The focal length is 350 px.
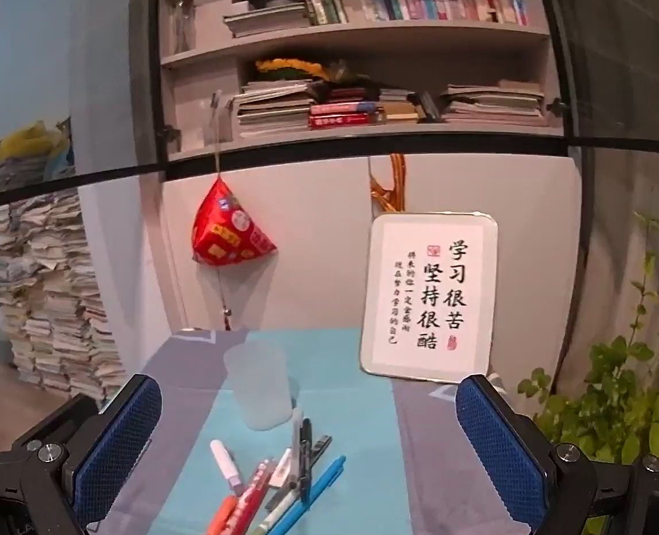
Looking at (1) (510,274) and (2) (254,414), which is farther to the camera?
(1) (510,274)

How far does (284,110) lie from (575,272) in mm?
849

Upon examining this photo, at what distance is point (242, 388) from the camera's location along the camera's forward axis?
0.39 m

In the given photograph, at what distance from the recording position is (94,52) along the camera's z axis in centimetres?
59.5

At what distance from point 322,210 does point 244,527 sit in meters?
0.66

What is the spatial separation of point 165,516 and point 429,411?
336mm

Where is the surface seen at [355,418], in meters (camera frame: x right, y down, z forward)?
(0.035, 0.192, 0.419)

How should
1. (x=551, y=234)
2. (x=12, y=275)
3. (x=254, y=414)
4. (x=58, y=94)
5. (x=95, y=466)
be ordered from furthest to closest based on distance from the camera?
1. (x=12, y=275)
2. (x=551, y=234)
3. (x=58, y=94)
4. (x=254, y=414)
5. (x=95, y=466)

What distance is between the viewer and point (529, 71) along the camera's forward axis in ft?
2.56

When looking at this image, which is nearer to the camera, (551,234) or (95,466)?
(95,466)

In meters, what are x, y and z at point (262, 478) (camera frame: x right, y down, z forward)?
(-0.068, 0.222, 0.320)

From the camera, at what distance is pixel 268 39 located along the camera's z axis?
71.5cm

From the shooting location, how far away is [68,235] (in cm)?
92.1

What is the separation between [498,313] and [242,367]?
69.2 cm

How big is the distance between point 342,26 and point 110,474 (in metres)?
0.88

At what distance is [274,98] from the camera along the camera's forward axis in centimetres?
78.9

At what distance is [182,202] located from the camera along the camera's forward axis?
0.82m

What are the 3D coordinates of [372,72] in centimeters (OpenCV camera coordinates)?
(13.2, -57.0, 91.4)

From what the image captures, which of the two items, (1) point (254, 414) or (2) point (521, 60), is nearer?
(1) point (254, 414)

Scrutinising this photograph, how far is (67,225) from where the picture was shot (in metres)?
0.91

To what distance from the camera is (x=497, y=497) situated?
26.8cm

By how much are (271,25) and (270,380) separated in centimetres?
81.0

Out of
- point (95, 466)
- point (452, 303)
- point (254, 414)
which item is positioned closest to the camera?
point (95, 466)
